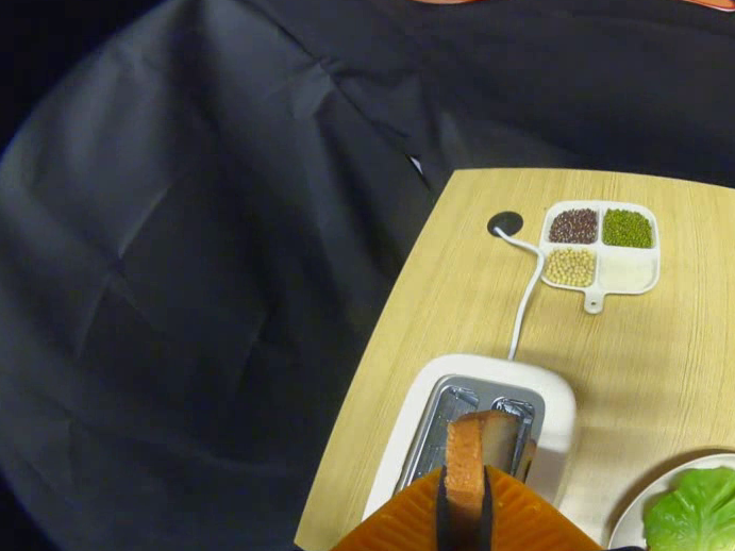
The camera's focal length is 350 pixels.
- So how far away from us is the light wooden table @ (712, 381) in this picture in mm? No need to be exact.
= 211
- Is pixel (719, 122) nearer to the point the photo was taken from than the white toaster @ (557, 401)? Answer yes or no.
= No
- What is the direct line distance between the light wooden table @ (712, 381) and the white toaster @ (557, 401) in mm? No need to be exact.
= 237
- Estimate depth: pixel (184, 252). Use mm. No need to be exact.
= 707
